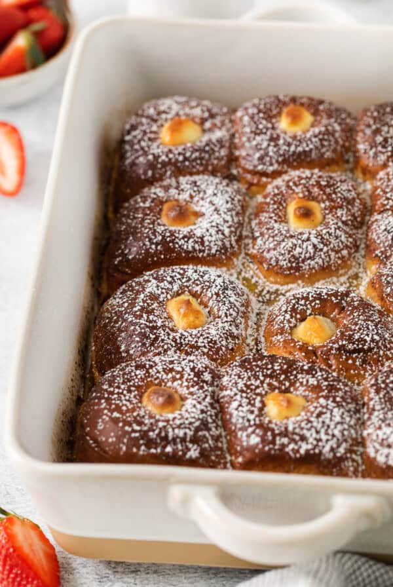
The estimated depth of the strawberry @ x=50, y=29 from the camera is 728 mm.
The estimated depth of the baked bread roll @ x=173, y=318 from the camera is 527 mm.
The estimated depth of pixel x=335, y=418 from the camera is 478 mm.
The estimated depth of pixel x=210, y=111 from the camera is 620 mm.
